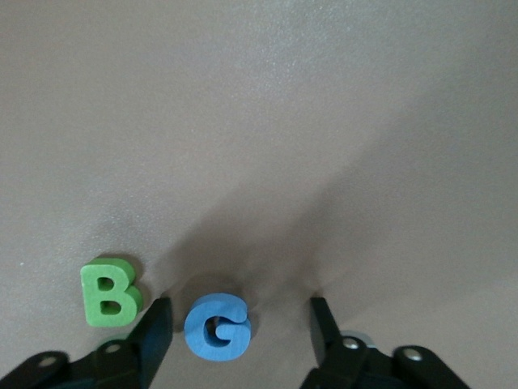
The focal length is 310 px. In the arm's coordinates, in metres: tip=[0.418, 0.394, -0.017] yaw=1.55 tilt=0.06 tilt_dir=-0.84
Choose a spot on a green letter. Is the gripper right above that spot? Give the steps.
Green letter: at (112, 301)
Where the gripper would land: (240, 309)
Offset right in the picture ≈ -0.060 m
Offset up in the picture ≈ 0.012 m
Picture right, in the arm's axes = (cos(yaw), sin(yaw)) = (cos(1.55), sin(1.55)) = (0.021, 1.000)
Picture up, in the arm's axes = (-sin(yaw), cos(yaw)) = (-1.000, 0.021)
Move = offset right × picture right + offset up × picture up = -0.060 × (0.021, 1.000) + 0.012 × (-1.000, 0.021) = (-0.013, -0.060) m
Target = tip + move = (0.418, 0.394) + (-0.013, -0.060) = (0.405, 0.334) m
Distance to move = √((-0.013)² + (-0.060)²) = 0.061 m
Lined up (within 0.02 m)? 0.061 ≥ 0.02, so no
